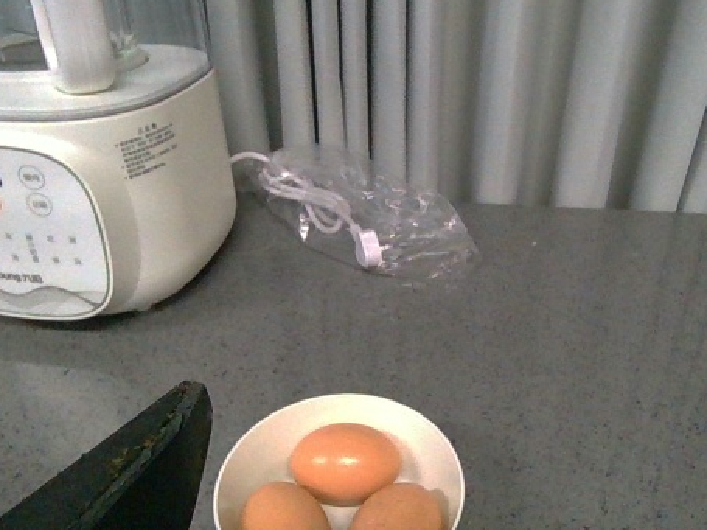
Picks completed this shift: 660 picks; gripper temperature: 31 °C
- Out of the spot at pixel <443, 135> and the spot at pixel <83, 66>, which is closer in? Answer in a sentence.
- Between the spot at pixel <83, 66> and the spot at pixel <443, 135>, the nearer to the camera turns out to be the spot at pixel <83, 66>.
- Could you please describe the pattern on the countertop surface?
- The countertop has a speckled pattern with small dark flecks.
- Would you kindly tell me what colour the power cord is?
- The power cord is white.
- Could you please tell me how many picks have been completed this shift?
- 660 picks.
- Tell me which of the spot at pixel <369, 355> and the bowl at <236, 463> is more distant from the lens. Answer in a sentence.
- Seen from the camera, of the spot at pixel <369, 355> and the bowl at <236, 463> the further one is the spot at pixel <369, 355>.
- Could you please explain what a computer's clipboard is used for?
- A clipboard temporarily holds copied or cut data so that it can be pasted elsewhere.
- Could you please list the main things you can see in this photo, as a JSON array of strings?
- ["bowl", "eggs", "kitchen appliance", "power cord with plug", "clear plastic bag", "curtain", "countertop", "dark gripper finger"]
